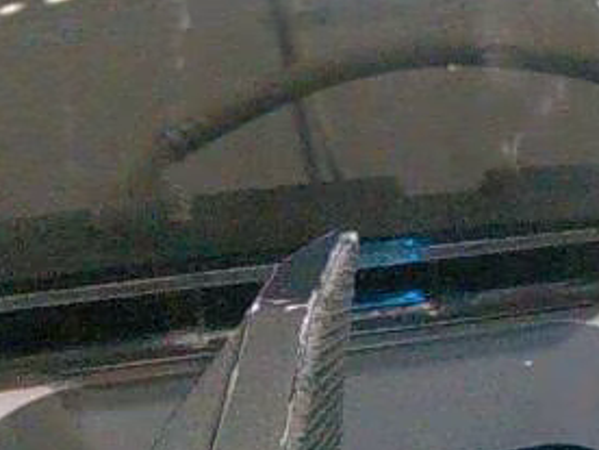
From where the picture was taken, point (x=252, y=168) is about 37.1 centimetres away.
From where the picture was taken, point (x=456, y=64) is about 36.0 centimetres away.
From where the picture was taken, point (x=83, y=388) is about 35.9 centimetres away.
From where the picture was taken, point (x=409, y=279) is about 37.3 centimetres away.
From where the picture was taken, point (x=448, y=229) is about 38.7 centimetres away.
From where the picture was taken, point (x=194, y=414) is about 8.0 centimetres away.
